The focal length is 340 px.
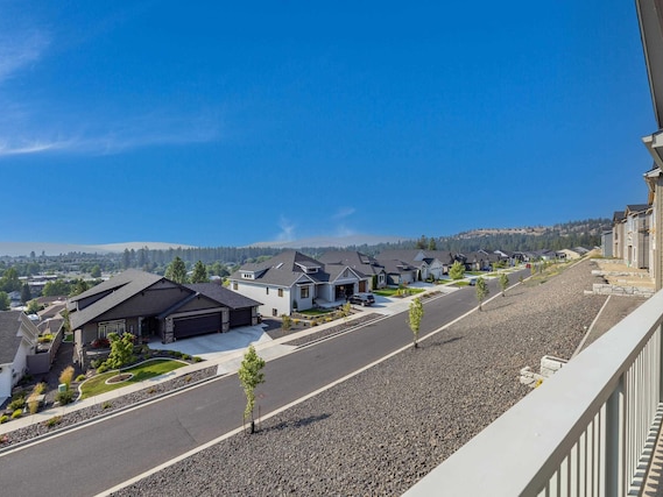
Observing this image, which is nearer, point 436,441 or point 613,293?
point 436,441

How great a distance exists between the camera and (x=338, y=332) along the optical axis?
21.5m

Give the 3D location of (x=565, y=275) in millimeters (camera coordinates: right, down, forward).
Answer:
(19107, 2200, 26809)

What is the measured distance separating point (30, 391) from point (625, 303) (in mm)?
24666

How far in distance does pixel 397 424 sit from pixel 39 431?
458 inches

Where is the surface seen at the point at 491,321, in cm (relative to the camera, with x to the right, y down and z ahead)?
(843, 387, 1752)

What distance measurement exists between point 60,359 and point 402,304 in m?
24.1

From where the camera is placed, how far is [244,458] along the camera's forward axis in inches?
345

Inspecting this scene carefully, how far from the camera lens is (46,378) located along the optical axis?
677 inches

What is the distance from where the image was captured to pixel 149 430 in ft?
35.7

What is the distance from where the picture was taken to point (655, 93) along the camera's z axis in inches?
227

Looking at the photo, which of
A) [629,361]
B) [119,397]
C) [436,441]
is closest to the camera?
[629,361]

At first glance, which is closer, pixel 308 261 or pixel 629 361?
pixel 629 361

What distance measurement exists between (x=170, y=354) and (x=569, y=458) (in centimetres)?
2068

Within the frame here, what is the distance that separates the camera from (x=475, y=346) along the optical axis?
1362 cm

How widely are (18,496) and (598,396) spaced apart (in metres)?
12.2

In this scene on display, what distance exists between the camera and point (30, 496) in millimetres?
8330

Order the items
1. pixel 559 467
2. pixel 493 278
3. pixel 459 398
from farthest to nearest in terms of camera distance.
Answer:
1. pixel 493 278
2. pixel 459 398
3. pixel 559 467

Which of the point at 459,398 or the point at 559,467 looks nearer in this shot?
the point at 559,467

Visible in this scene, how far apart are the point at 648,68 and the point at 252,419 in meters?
11.8

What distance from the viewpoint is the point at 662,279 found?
8.72 m

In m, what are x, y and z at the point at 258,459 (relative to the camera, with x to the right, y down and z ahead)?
(-1.81, 5.26, 8.58)

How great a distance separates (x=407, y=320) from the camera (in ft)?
76.6
